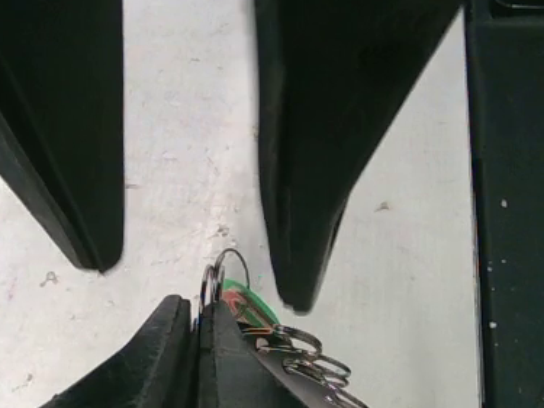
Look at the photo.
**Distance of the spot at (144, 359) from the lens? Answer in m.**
0.099 m

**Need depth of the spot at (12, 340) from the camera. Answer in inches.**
9.9 in

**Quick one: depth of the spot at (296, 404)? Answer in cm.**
8.3 cm

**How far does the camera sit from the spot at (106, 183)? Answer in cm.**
14.2 cm

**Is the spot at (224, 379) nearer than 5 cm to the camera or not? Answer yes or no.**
no

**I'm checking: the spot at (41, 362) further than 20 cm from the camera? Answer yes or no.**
yes

